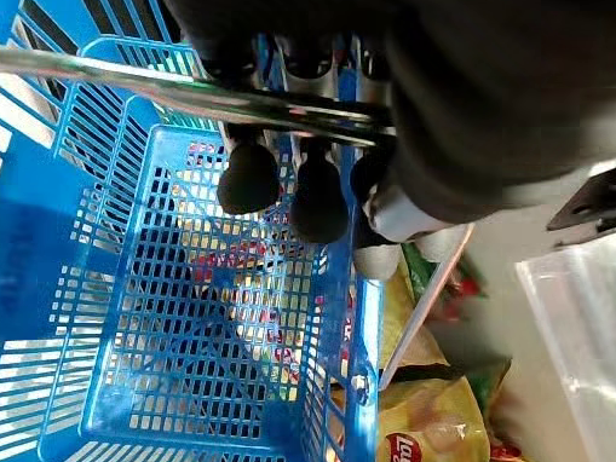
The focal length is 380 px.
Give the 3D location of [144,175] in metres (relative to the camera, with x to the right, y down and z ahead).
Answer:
(-0.190, -0.064, 0.451)

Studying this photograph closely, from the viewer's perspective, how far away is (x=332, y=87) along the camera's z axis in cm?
12.5

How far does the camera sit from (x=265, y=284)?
439 mm

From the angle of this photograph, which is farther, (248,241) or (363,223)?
(248,241)

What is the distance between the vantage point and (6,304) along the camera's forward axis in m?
0.275

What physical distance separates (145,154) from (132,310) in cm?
18.1

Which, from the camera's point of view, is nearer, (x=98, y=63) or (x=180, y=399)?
(x=98, y=63)

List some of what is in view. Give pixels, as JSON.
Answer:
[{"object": "basket", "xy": [30, 236]}]

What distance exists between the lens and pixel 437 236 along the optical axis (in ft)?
0.397

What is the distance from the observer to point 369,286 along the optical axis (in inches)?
7.98

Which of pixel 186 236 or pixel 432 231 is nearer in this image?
pixel 432 231

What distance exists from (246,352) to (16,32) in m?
0.340

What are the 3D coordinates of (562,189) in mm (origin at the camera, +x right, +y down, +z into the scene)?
(46, -7, 68)

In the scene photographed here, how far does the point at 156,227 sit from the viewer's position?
1.456ft

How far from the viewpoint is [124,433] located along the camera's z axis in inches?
15.31

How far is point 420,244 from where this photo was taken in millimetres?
131

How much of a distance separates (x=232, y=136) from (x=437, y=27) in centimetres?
9.1

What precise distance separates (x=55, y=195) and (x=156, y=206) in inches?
5.36
